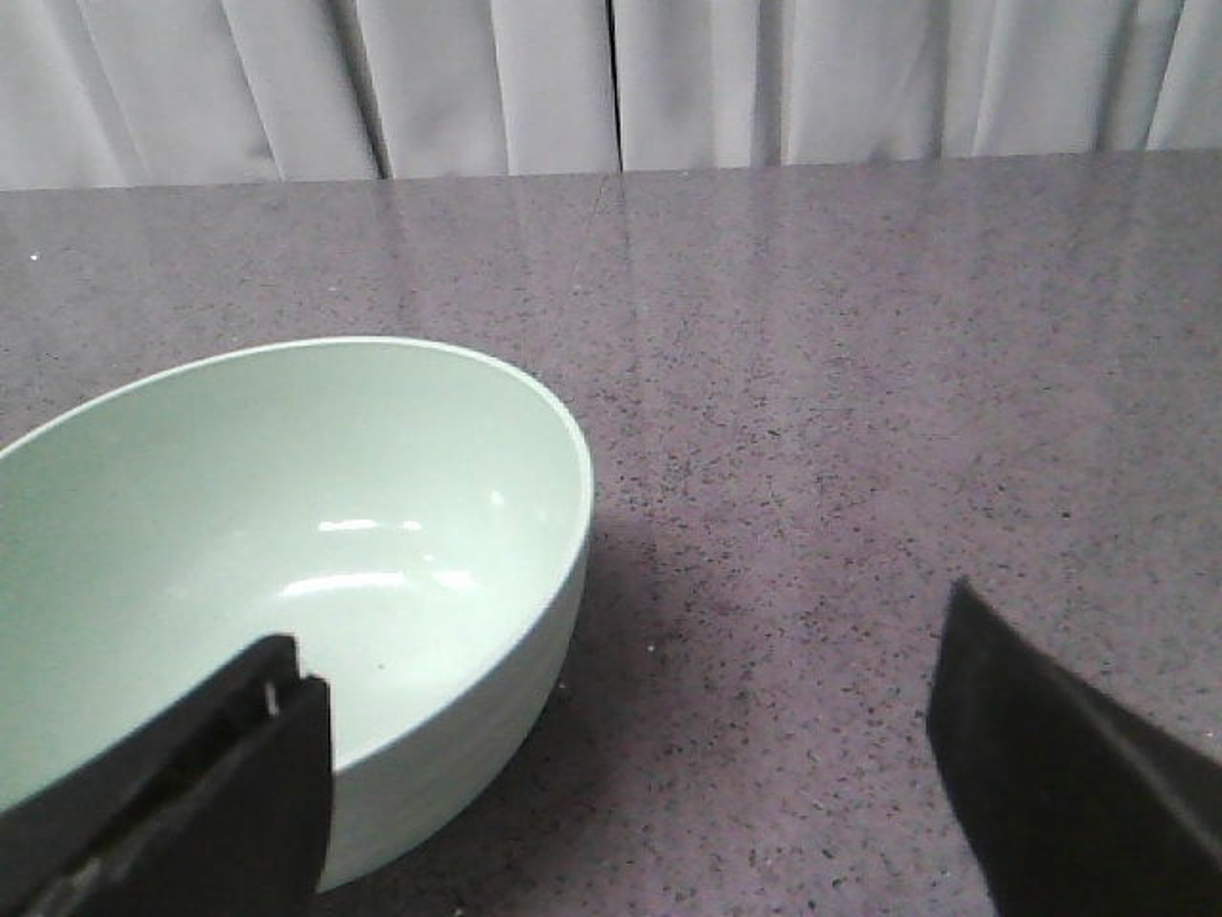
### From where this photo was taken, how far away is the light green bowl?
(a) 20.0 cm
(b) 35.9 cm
b

